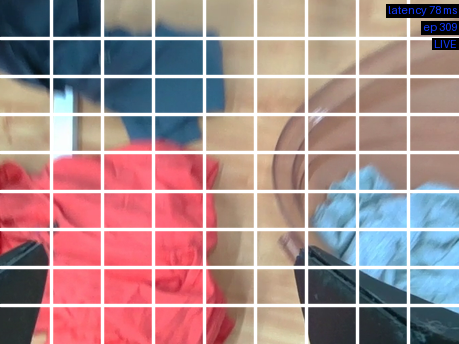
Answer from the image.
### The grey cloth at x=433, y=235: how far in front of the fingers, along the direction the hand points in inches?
around 6.3 in

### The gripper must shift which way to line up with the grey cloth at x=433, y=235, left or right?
right

